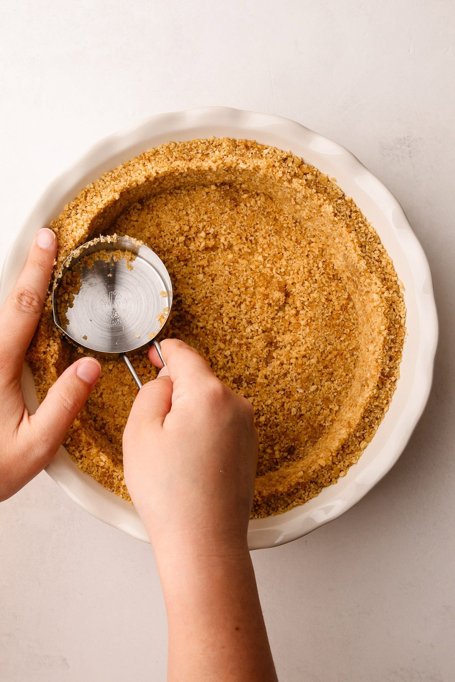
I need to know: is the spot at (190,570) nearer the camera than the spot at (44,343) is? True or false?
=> true
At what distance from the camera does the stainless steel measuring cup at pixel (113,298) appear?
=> It's roughly 398 millimeters from the lens.
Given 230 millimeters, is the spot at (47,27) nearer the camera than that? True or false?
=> false
